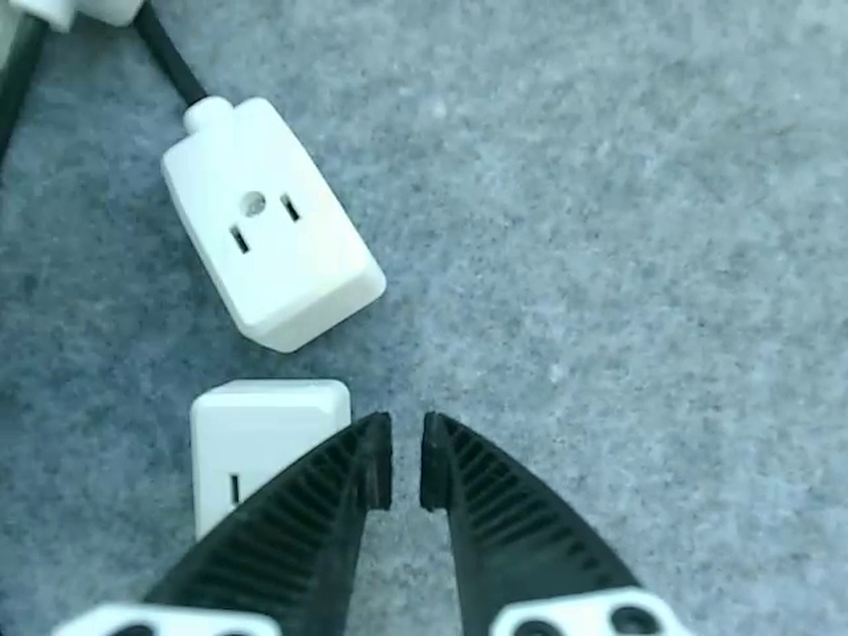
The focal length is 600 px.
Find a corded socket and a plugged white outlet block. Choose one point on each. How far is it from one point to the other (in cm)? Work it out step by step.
Corded socket: at (286, 259), depth ≈ 12.3 cm
Plugged white outlet block: at (255, 427), depth ≈ 12.3 cm
Gap in the image plane ≈ 3.5 cm
Depth gap = 12.3 − 12.3 = 0.0 cm
Total distance = √(gap in the image plane² + depth gap²) = √(3.5² + 0.0²) = 3.5 cm
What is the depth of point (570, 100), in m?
0.15
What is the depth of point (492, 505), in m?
0.10
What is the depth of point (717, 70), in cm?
15.0
